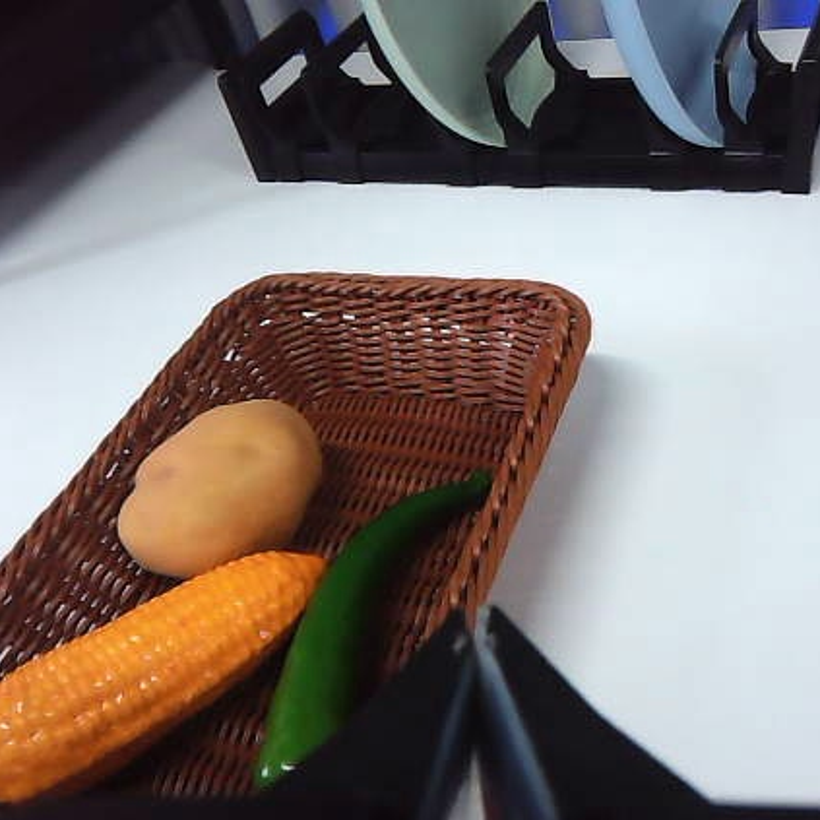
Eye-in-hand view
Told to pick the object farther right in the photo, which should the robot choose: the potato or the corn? The potato
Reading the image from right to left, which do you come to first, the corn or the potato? The potato
